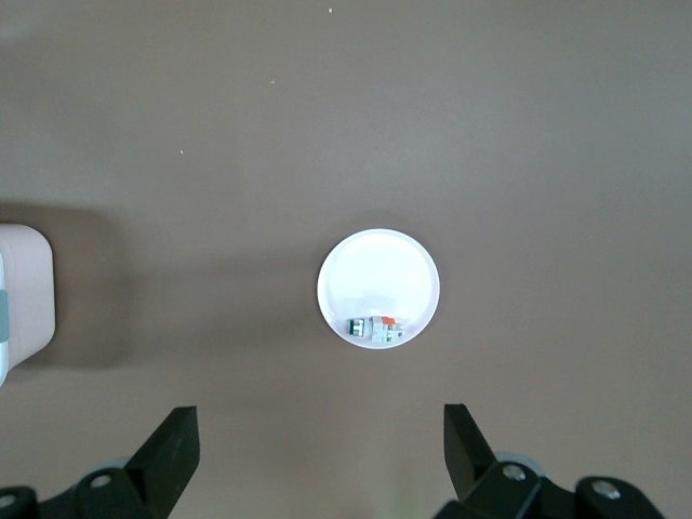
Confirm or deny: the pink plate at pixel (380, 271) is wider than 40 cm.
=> No.
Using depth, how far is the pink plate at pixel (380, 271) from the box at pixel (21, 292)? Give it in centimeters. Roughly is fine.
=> About 49 cm.
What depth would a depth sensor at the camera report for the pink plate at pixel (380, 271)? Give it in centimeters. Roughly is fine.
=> About 64 cm.
